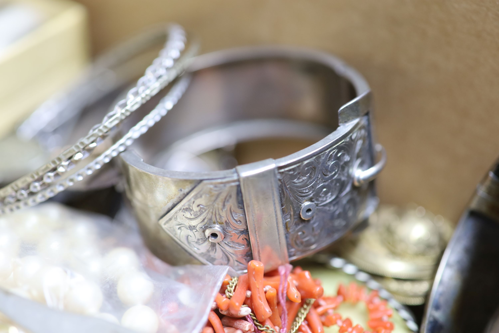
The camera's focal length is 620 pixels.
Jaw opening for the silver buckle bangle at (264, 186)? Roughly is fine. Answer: 6 cm
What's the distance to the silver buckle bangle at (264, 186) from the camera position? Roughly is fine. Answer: 13 cm
